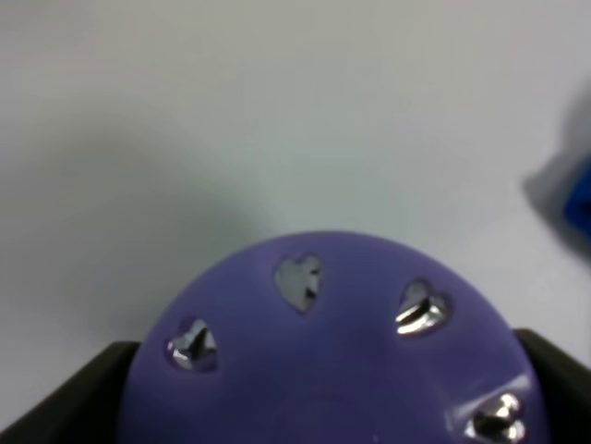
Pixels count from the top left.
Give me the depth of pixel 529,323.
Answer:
Close to 0.205 metres.
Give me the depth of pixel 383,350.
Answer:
Close to 0.079 metres.
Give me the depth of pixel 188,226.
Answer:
Close to 0.191 metres.
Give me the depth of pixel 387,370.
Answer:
Close to 0.078 metres.
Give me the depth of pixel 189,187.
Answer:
Close to 0.190 metres.
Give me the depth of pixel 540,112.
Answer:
Close to 0.198 metres.
